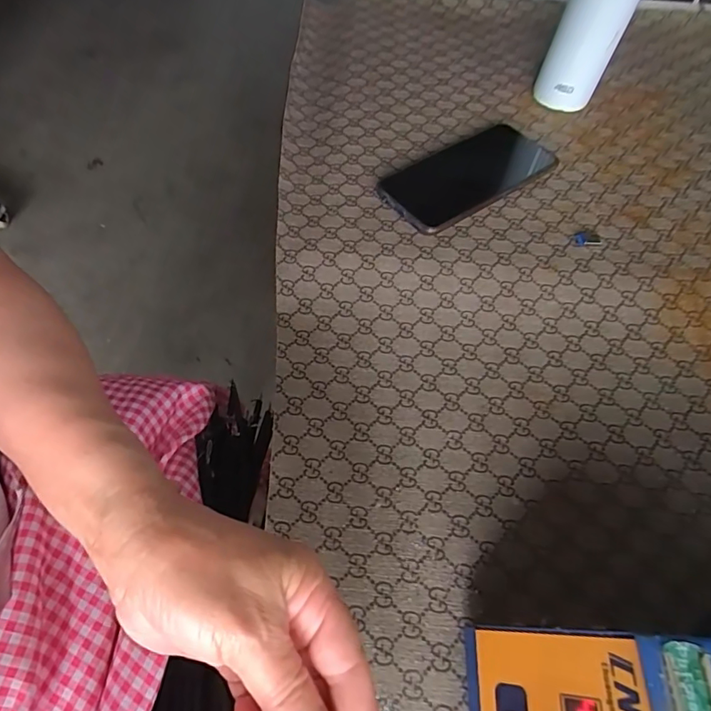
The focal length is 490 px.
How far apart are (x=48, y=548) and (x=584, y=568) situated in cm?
31.0

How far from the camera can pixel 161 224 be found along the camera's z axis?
128.5cm

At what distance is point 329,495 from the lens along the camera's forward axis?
31.2 cm

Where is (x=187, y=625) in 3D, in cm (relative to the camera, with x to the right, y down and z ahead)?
(-5.8, 9.3, 16.6)

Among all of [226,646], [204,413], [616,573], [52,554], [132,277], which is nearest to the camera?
[226,646]

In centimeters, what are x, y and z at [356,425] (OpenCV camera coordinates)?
(-0.1, 4.7, 33.6)

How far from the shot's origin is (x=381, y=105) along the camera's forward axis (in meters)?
0.481

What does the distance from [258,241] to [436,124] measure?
0.877m

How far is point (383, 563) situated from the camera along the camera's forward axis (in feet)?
0.973

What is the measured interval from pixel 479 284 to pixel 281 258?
154mm

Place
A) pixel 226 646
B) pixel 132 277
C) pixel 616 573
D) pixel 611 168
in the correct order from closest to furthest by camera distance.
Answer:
pixel 226 646 → pixel 616 573 → pixel 611 168 → pixel 132 277

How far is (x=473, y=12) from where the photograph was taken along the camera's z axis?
1.882ft

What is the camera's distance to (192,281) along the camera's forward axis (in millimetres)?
1225

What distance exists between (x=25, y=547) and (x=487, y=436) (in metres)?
0.283

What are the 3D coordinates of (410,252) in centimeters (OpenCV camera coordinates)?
(4.2, -8.1, 39.2)

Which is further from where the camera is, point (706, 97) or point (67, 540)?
point (706, 97)

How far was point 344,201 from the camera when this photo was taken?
41.7 centimetres

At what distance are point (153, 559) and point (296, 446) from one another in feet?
0.517

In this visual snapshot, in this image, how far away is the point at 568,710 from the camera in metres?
0.219

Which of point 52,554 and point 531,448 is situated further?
point 531,448

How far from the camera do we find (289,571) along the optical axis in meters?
0.185

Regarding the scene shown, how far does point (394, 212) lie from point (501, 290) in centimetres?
10.7

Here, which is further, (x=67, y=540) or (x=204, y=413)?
(x=204, y=413)
